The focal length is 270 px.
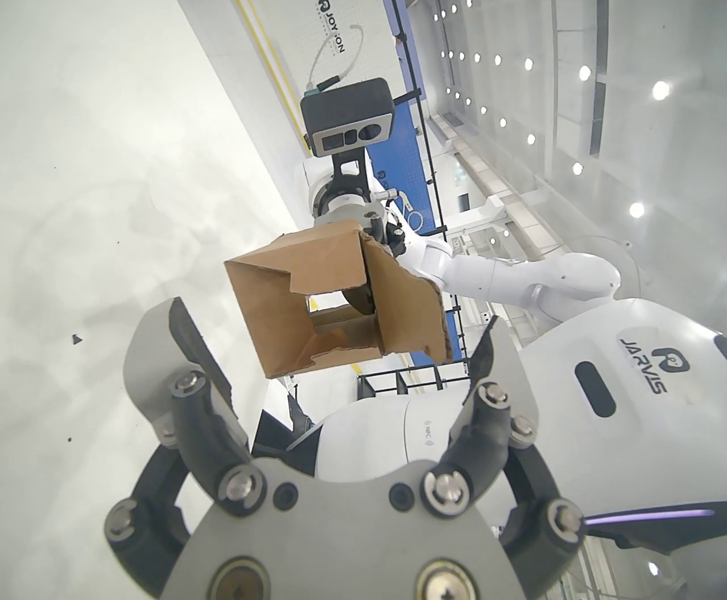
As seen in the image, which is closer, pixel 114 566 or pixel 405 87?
pixel 114 566

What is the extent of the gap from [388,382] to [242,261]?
3073 millimetres

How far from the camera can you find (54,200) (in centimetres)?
20.2

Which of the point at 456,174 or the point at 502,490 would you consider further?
the point at 456,174

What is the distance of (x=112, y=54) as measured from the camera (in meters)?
0.274

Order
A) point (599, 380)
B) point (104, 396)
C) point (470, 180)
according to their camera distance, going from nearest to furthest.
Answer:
point (104, 396) < point (599, 380) < point (470, 180)

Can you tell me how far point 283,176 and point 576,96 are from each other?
491.9cm

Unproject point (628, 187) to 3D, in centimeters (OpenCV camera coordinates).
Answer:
(380.3, -161.8, 384.3)

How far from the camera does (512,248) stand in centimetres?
574.8

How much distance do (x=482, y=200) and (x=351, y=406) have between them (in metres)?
6.876

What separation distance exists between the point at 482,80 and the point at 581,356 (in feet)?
25.219

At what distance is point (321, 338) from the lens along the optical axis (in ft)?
0.591

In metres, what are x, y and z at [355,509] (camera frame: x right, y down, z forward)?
(-0.002, 0.044, 0.055)

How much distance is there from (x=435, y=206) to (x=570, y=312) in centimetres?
341.1

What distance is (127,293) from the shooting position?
0.831ft

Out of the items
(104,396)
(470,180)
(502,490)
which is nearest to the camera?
(104,396)

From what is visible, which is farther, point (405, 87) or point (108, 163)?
point (405, 87)

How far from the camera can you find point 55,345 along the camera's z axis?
0.609ft

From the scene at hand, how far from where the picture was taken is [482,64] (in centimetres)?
570.2

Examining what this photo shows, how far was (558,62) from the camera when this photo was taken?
13.656 feet

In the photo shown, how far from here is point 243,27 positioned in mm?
1994

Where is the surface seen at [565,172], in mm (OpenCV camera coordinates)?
(3572, -2245, 4840)

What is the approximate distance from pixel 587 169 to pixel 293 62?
4732 millimetres
